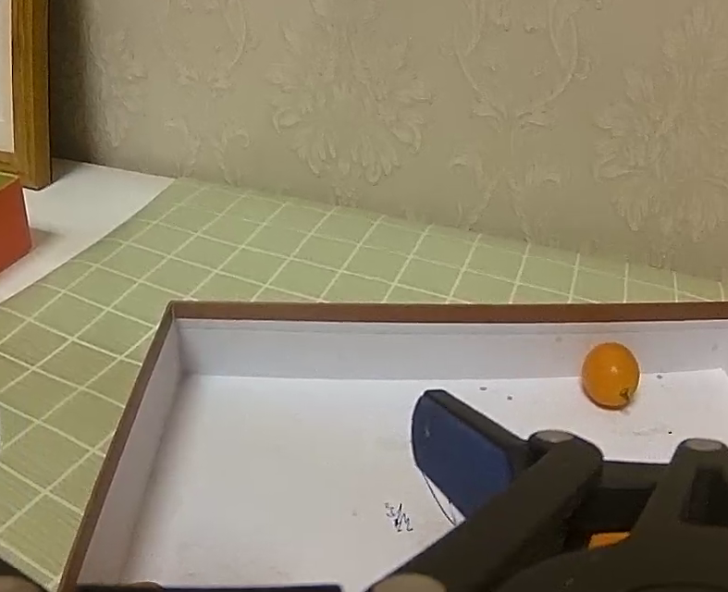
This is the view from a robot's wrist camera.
distance from camera to the point at 479,196 in centimetres? Return JSON.
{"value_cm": 52.9}
distance from camera to the point at 441,456 in centimetres? Return JSON.
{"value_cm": 13.3}
distance from camera to the round orange fruit at pixel 610,374 in centimetres? Return JSON.
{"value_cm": 34.0}
distance from camera to the white-lined box at pixel 131,438 in centimetres? Return JSON.
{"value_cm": 26.8}
distance from camera to the point at 89,236 in centimetres? Return JSON.
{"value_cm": 49.0}
distance from camera to the point at 228,191 in centimetres? Return JSON.
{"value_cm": 55.5}
